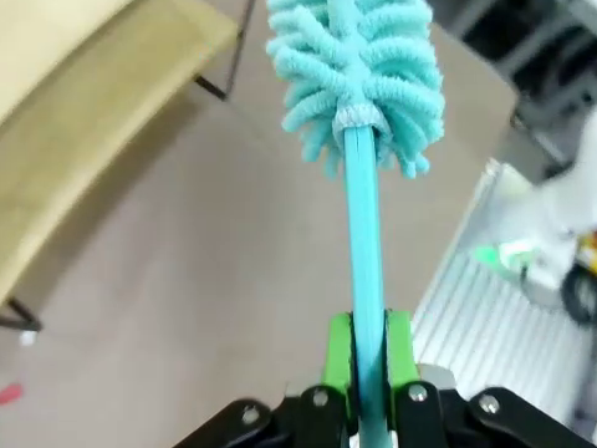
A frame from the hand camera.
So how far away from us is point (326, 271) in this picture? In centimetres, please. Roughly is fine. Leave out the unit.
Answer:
59
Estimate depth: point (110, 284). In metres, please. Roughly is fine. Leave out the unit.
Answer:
0.52
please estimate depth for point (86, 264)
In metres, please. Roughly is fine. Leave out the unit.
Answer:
0.52
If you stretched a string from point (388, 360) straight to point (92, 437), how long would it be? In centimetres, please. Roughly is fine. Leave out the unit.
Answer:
49
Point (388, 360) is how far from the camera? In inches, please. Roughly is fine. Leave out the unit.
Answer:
5
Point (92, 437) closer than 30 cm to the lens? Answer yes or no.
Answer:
no
